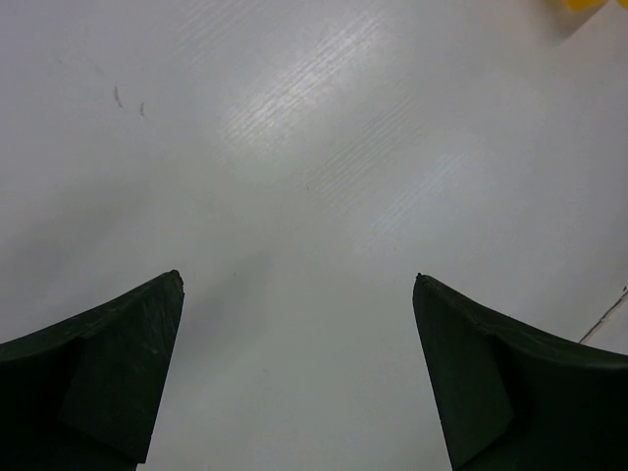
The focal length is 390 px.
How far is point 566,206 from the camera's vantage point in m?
0.396

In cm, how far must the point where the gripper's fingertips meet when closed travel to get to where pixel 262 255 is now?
16.3

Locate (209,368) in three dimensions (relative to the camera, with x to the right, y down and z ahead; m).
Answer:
(-0.088, 0.108, 0.311)

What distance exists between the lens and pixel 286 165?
11.85 inches

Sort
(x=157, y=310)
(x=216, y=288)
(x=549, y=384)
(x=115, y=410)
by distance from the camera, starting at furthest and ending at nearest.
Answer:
(x=216, y=288)
(x=157, y=310)
(x=115, y=410)
(x=549, y=384)

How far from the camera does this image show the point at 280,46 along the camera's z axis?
28.4 cm

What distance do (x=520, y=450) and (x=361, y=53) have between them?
295 mm

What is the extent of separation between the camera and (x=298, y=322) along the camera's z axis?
32.8 cm

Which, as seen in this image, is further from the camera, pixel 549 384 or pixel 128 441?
pixel 128 441

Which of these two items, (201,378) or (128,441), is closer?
(128,441)

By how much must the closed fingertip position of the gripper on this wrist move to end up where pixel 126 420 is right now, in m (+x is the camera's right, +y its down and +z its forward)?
(-0.045, 0.031, -0.047)

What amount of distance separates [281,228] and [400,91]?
15.1 cm

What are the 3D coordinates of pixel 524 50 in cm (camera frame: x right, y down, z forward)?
(19.0, -17.0, 34.9)

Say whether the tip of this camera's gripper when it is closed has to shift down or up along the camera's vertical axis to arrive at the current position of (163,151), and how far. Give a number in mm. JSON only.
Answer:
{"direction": "up", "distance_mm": 77}

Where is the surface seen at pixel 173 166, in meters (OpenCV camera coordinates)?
(-0.103, -0.049, 0.272)

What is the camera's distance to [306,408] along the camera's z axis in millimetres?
344

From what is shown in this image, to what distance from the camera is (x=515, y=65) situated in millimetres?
349

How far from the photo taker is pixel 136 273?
281 mm

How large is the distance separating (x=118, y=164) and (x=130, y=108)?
1.51 inches

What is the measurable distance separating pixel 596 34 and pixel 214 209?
1.306ft

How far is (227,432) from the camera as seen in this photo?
0.326 meters

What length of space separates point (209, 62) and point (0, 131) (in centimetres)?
13.8

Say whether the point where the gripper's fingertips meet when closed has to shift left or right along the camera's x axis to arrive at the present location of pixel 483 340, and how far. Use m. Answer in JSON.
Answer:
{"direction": "right", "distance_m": 0.045}

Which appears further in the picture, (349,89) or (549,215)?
(549,215)

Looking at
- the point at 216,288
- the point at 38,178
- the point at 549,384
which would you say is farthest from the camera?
the point at 216,288

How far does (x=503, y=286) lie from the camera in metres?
0.389

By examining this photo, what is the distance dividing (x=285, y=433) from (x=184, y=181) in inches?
9.26
